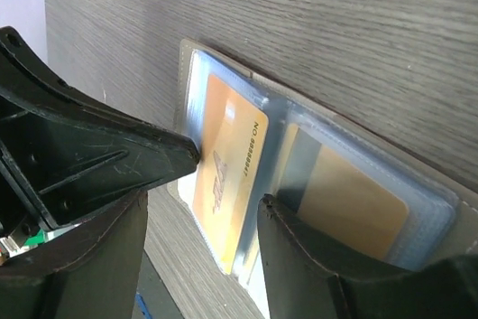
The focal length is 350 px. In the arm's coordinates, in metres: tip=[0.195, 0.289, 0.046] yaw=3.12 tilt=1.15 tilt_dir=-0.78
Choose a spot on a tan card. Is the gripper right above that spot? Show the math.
Tan card: at (235, 125)
Where the gripper would land: (236, 192)
Offset right in the picture ~ -0.001 m
Offset up in the picture ~ 0.030 m
Picture right, in the arm's axes = (cos(yaw), sin(yaw)) = (cos(3.12), sin(3.12)) = (-1.000, 0.022)
Picture up, in the arm's axes = (-sin(yaw), cos(yaw)) = (-0.022, -1.000)
Move = offset right * picture right + offset up * picture up = -0.001 * (-1.000, 0.022) + 0.030 * (-0.022, -1.000) = (0.000, -0.030) m
New position = tip + move = (0.195, 0.289) + (0.000, -0.030) = (0.195, 0.259) m
Distance to move = sqrt(0.000**2 + (-0.030)**2) = 0.030 m
Lined up (within 0.02 m)? 0.030 >= 0.02, so no
